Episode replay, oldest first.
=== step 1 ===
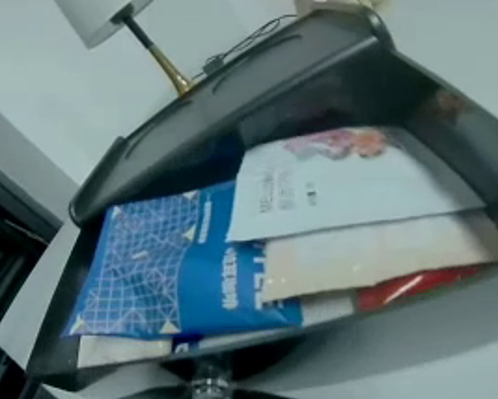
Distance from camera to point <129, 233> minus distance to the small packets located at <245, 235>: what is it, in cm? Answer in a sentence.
Along the optical axis, point <129, 233> is offset behind the small packets located at <245, 235> by 4.6cm.

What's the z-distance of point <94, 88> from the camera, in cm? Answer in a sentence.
The distance between the lens and point <94, 88> is 75.4cm.

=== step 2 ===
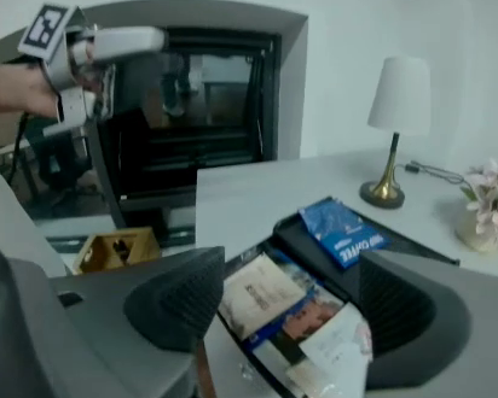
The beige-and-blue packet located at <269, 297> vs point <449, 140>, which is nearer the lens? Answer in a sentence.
Weighing the beige-and-blue packet located at <269, 297> against point <449, 140> for camera distance, the nearer is the beige-and-blue packet located at <269, 297>.

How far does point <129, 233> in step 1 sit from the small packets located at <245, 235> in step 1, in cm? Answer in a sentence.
A string stretched from the small packets located at <245, 235> in step 1 to point <129, 233> in step 1 would measure 8.3cm.

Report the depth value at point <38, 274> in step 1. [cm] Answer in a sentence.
The camera is separated from point <38, 274> in step 1 by 43.5cm.

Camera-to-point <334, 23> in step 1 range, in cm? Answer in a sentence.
Looking through the camera, point <334, 23> in step 1 is about 17.5cm away.

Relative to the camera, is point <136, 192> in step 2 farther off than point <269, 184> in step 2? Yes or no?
Yes

